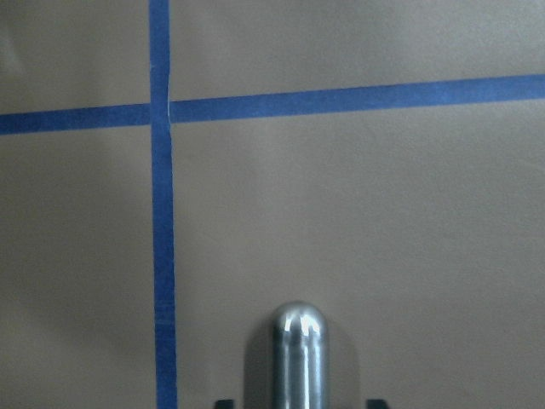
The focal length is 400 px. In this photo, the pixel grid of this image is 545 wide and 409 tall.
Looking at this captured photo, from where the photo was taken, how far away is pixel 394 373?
6.29 inches

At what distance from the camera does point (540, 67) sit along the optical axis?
15.6 cm

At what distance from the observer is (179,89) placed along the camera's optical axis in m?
0.179

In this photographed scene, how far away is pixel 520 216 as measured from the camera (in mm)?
156

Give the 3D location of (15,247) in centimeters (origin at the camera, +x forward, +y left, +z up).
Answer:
(19.0, 12.4, -2.0)

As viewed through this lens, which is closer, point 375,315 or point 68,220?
point 375,315

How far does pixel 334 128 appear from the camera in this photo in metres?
0.168

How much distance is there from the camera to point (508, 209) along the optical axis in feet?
0.514

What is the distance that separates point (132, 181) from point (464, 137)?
0.473ft

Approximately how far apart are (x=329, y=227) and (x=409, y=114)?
2.25 inches

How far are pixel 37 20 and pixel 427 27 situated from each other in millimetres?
180

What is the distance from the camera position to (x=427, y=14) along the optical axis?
163mm

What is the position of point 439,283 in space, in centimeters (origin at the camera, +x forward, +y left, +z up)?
(15.9, -6.7, -3.1)

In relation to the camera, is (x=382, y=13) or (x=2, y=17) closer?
(x=382, y=13)

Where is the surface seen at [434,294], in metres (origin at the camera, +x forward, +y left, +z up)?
(0.159, -0.065, -0.035)

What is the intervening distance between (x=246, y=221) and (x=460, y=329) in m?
0.097

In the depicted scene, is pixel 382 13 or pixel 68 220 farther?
pixel 68 220

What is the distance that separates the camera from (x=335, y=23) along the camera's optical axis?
0.168 m

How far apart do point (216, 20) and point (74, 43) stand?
0.230 feet

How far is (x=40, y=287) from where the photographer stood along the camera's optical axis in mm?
187

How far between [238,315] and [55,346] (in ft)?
0.295
